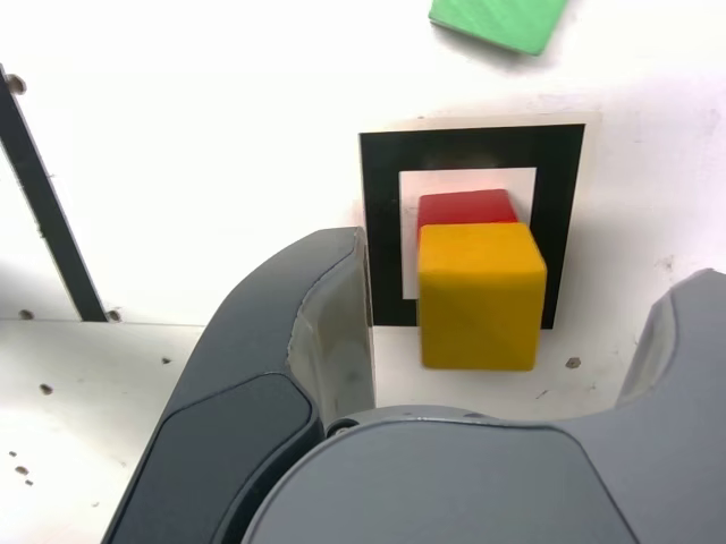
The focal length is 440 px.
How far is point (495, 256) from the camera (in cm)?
14.9
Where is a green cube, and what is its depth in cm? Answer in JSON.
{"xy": [498, 19], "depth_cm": 14.0}
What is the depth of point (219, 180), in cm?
22.3
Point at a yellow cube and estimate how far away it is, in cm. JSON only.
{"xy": [479, 295], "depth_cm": 14.6}
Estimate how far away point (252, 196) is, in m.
0.225
